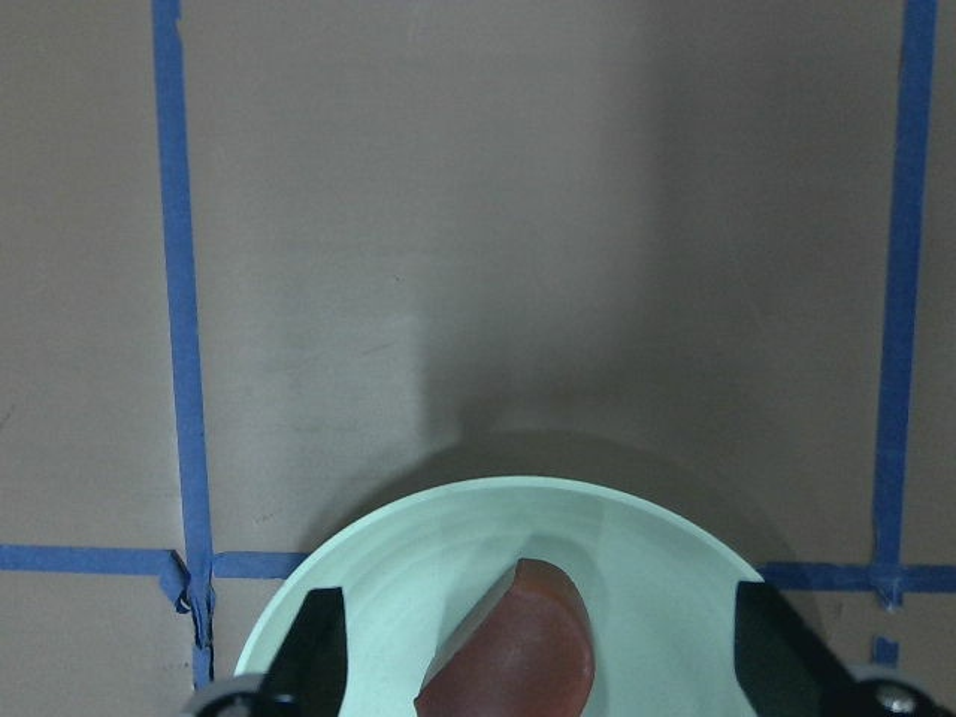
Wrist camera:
Which half of the photo would you search to find the part of the green plate located at column 657, row 553, right or left?
right
If the green plate located at column 657, row 553 were slid sideways to the farther side edge of the photo, which edge would it reach, right or left?
left
